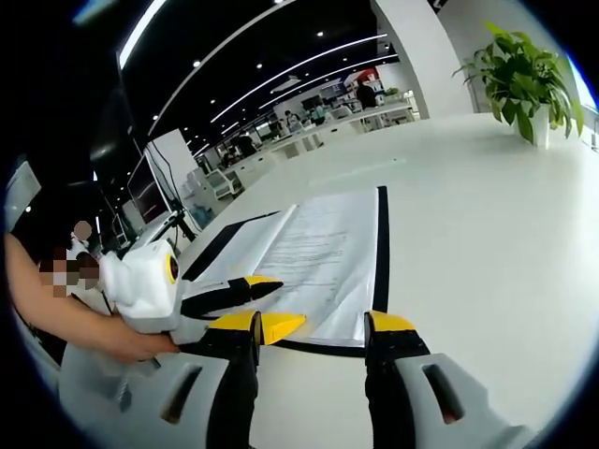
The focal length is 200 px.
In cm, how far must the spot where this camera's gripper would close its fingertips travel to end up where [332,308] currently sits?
6.3

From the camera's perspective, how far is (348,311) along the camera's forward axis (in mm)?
172

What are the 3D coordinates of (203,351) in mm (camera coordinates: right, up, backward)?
(-43, -50, -62)

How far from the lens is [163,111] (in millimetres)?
2505

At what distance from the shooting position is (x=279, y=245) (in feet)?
1.085

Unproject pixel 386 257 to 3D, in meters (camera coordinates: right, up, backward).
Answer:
(0.094, -0.034, -0.221)

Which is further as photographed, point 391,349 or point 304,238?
point 304,238

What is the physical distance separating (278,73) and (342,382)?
221.85 inches

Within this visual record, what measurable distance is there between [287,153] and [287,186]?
8.416ft

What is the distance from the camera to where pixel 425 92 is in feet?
5.593

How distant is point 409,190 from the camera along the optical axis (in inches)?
12.62

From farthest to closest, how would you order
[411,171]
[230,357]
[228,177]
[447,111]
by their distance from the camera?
[228,177] → [447,111] → [411,171] → [230,357]

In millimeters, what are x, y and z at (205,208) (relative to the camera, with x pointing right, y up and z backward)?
(-2037, 415, -3568)

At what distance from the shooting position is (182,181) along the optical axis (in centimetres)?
359.5

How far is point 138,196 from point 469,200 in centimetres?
103.2

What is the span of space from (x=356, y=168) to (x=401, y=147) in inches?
7.18

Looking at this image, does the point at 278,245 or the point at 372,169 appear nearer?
the point at 278,245

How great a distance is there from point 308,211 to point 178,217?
51.6 cm

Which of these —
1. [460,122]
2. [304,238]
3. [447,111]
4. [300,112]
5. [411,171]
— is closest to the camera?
[304,238]

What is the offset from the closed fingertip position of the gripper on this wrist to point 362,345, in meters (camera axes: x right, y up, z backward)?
(0.044, -0.041, -0.021)

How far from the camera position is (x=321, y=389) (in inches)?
4.97

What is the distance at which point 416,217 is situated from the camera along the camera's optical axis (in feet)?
0.838

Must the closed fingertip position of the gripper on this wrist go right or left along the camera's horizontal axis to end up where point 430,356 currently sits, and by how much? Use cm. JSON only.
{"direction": "right", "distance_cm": 4.4}

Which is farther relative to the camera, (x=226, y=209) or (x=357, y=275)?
(x=226, y=209)

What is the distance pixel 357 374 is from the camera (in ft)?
0.417

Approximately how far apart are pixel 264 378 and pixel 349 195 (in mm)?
344

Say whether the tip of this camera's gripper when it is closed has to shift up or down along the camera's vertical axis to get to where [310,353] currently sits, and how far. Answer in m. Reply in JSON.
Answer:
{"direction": "down", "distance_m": 0.057}
